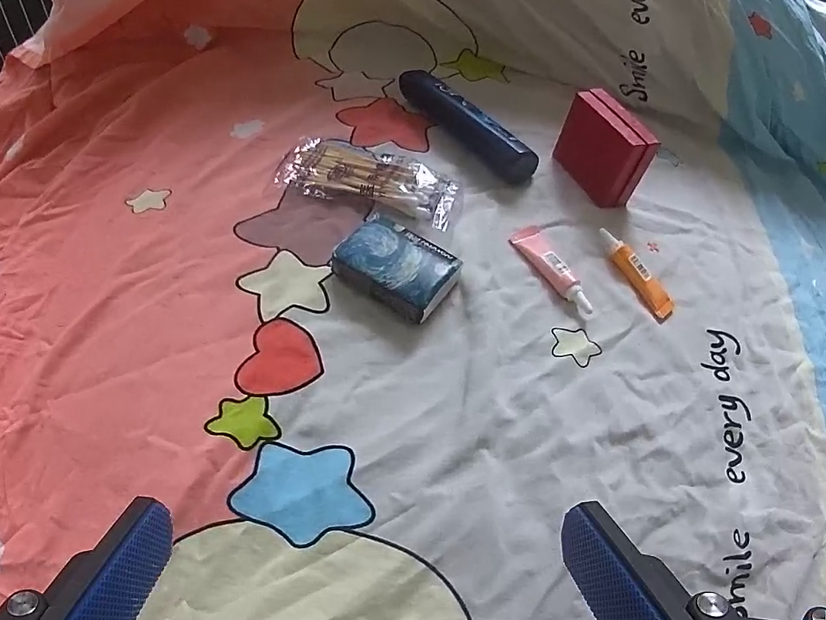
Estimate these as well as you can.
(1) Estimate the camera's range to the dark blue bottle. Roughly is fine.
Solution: ~321 mm
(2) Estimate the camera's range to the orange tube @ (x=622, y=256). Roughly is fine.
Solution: ~290 mm
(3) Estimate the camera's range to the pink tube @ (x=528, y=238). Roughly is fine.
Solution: ~302 mm
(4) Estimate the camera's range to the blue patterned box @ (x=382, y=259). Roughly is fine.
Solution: ~263 mm
